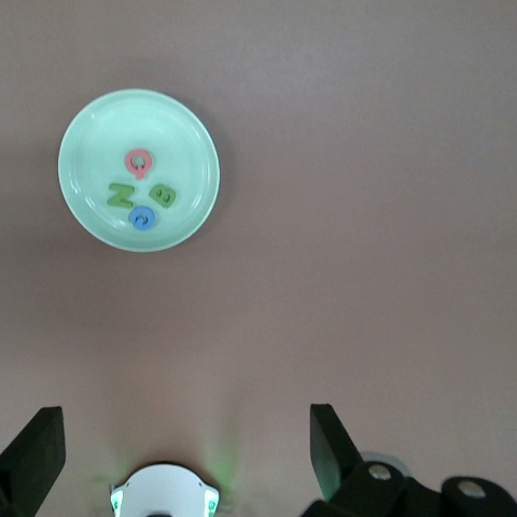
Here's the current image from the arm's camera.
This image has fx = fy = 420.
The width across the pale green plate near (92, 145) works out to 7.7 in.
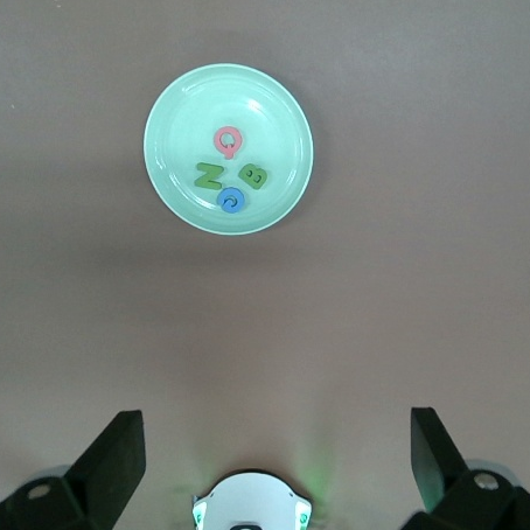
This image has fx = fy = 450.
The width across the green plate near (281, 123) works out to 7.8 in.
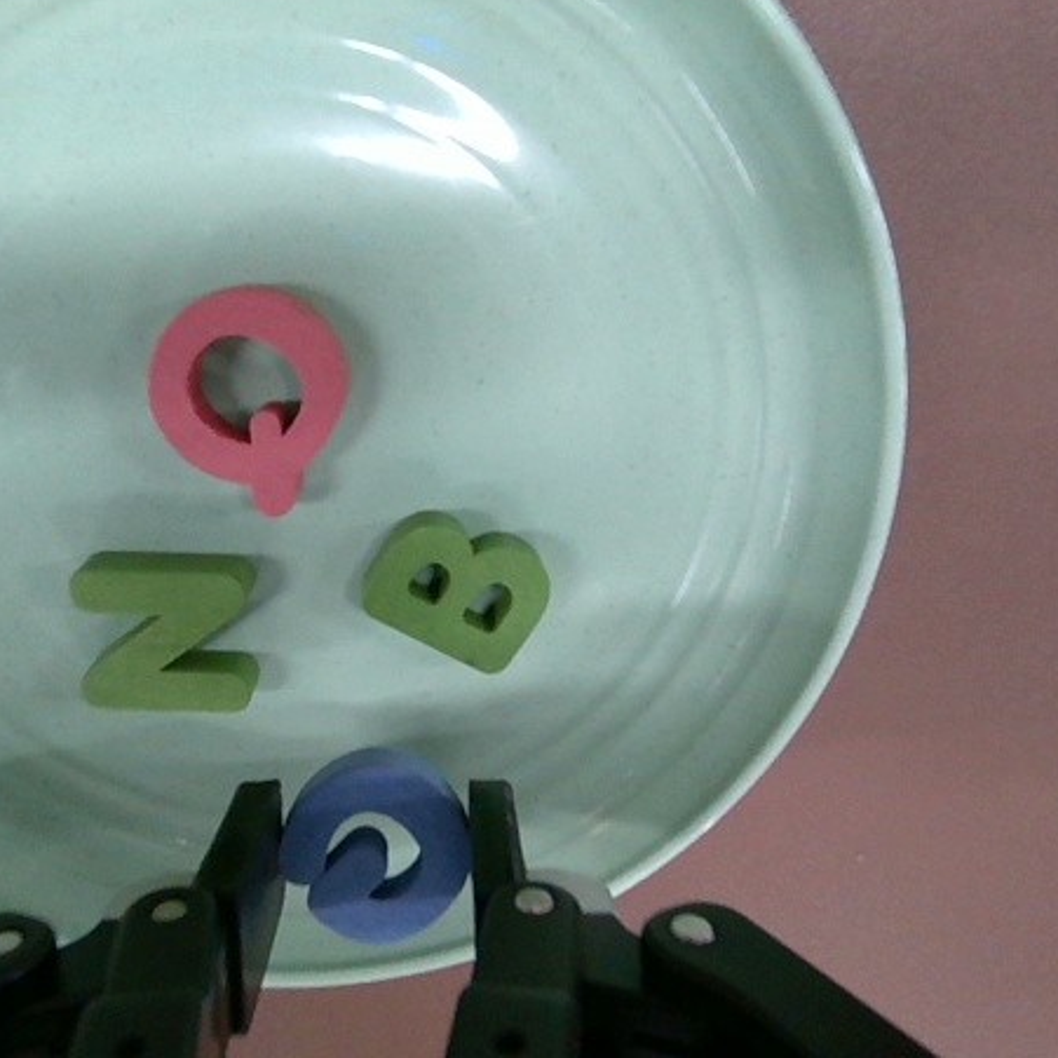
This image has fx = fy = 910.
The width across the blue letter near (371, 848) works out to 1.2 in.
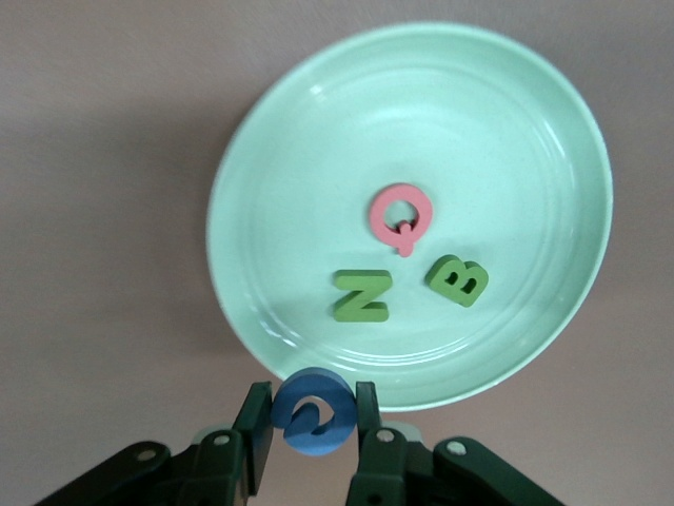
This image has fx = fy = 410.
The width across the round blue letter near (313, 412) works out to 1.2 in.
